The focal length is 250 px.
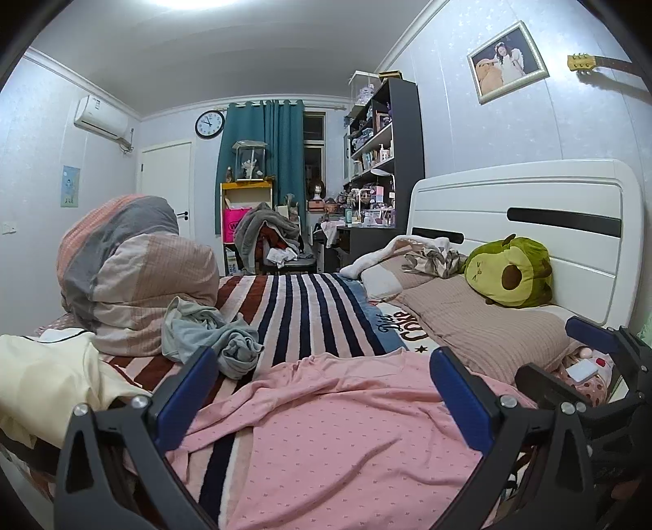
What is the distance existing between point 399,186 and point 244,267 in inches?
57.49

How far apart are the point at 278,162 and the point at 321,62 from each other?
136.0 cm

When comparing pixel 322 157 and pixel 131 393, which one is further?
pixel 322 157

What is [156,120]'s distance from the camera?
2427 millimetres

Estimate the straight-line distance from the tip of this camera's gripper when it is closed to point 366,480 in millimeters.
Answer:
284

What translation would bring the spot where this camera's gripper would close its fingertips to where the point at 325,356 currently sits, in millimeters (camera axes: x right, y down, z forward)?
(4, 167, 472)

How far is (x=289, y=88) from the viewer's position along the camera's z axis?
2.529m

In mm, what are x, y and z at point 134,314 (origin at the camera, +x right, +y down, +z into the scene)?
(-534, 111, 550)

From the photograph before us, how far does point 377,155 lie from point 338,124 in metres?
1.261

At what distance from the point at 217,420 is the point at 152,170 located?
11.669 feet

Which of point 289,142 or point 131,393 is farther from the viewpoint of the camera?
point 289,142

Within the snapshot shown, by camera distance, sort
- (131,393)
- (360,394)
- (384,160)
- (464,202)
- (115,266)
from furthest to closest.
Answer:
1. (384,160)
2. (464,202)
3. (115,266)
4. (360,394)
5. (131,393)

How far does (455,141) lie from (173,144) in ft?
10.789

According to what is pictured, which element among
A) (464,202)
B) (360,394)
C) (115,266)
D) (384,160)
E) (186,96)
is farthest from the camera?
(186,96)

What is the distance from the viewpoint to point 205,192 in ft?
9.301

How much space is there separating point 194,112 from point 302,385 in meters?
3.639

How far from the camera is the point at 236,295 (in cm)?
110.2

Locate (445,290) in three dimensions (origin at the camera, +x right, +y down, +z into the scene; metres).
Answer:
(0.447, 0.054, 0.848)

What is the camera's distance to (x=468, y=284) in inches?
33.03

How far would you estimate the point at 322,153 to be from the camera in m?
3.039

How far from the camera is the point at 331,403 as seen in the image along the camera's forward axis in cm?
43.6

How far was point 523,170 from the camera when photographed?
2.261 feet

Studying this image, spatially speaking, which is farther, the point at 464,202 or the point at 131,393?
the point at 464,202

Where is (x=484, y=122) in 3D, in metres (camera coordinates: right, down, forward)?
(0.865, -0.825, 0.951)

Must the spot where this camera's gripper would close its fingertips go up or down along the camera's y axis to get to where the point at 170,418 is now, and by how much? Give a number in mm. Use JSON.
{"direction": "down", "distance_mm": 17}

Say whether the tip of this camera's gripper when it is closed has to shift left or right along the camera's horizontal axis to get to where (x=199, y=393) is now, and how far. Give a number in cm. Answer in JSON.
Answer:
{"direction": "left", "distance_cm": 5.5}

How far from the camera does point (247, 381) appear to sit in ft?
1.655
